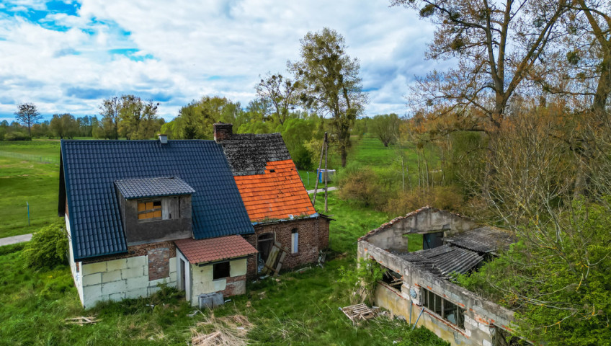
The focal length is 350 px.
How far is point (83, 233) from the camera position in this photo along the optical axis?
12.6m

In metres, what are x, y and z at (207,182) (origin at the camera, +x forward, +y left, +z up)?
(16.47, 4.65, -0.43)

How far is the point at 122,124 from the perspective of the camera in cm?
5794

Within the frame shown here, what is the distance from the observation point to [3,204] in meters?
28.5

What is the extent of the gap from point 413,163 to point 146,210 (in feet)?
75.6

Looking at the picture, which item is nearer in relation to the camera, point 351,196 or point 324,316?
point 324,316

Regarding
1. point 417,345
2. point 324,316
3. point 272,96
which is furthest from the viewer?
point 272,96

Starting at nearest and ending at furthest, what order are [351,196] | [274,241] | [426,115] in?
[274,241] → [426,115] → [351,196]

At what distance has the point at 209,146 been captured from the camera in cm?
1827

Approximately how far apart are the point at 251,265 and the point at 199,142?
7.07m

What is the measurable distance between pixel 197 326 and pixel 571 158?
17.8 m

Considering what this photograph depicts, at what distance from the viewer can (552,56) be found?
17.3 m

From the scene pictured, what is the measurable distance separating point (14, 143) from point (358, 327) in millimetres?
84775

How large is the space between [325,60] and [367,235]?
78.6 feet

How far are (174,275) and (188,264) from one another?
139cm

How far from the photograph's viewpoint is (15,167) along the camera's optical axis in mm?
46188

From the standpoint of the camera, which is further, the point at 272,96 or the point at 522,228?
the point at 272,96

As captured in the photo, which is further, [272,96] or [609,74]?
[272,96]

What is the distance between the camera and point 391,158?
110 ft

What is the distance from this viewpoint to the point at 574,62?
16.1m

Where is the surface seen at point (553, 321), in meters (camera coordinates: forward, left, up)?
(6.91, -4.92, -2.94)

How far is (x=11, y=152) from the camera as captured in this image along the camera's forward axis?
2242 inches

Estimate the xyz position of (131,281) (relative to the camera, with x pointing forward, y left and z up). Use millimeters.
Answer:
(12992, 6491, -4045)
